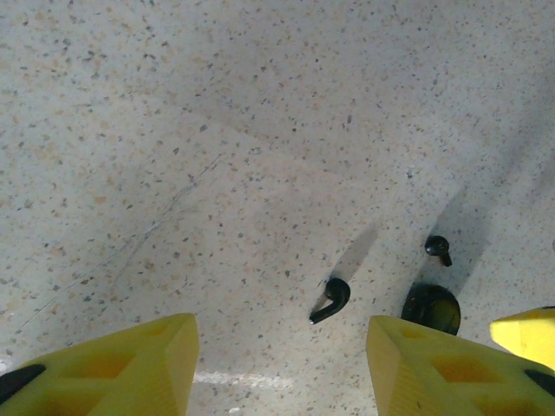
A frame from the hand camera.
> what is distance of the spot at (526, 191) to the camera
about 30.7 centimeters
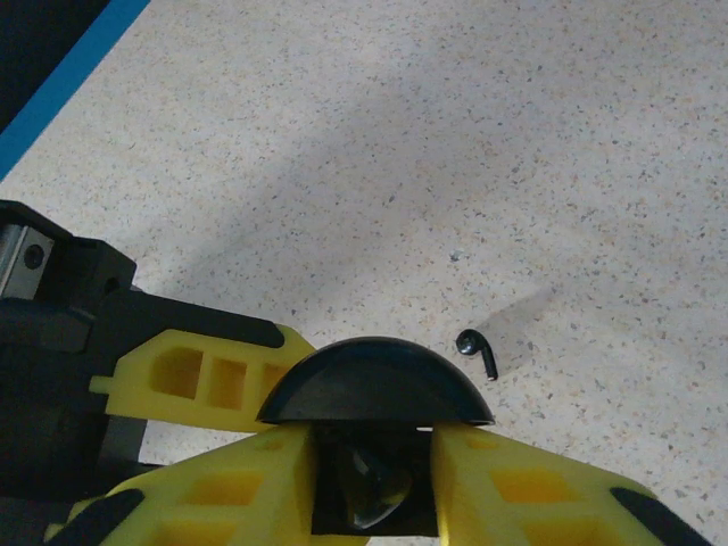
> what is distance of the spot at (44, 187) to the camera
about 44.2 centimeters
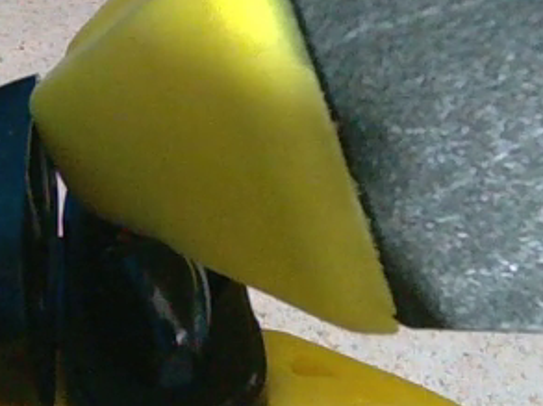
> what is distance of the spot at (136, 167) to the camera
about 6.6 centimeters
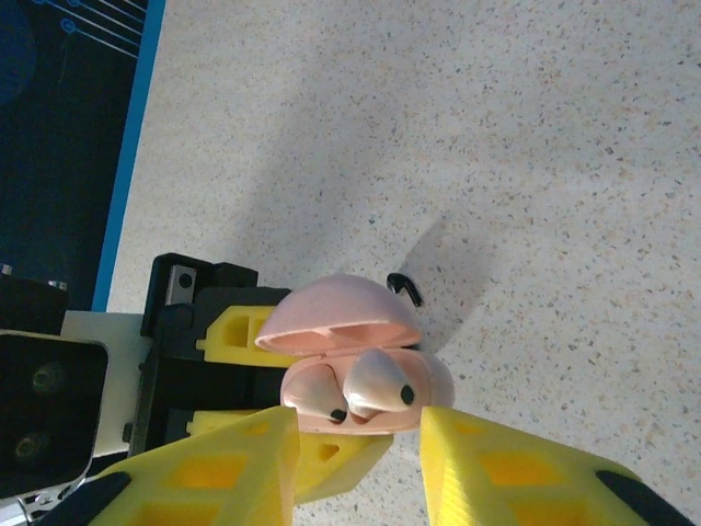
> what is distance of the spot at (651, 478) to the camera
about 21.4 centimeters
